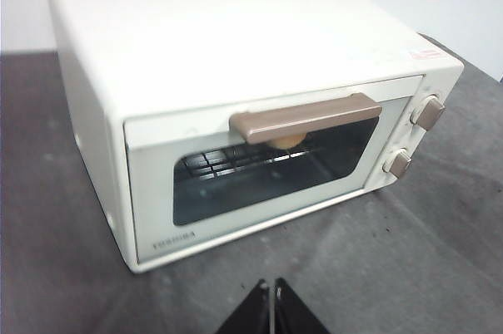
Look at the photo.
left-right and up-down from the tool axis to the handle at (261, 126)	1 cm left; 3 cm up
TCP advance needed to reach the handle at (261, 126)	15 cm
